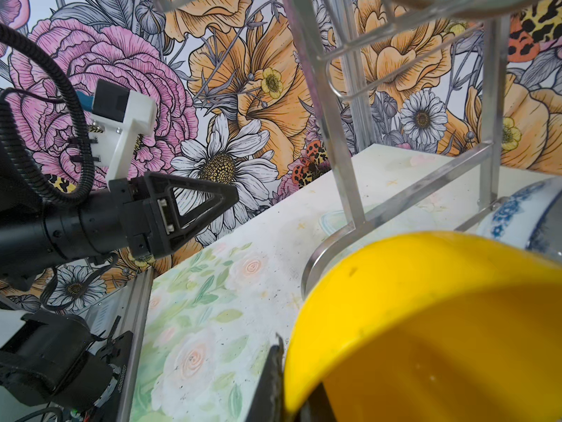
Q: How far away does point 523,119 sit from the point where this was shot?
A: Close to 38.2 cm.
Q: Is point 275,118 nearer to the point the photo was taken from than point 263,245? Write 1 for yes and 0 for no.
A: 0
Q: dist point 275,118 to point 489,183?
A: That's roughly 50.8 cm.
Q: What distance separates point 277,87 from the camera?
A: Close to 62.3 cm.
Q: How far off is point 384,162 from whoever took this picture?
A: Looks like 58.6 cm.
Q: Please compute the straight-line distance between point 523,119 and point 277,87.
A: Estimated: 49.8 cm.
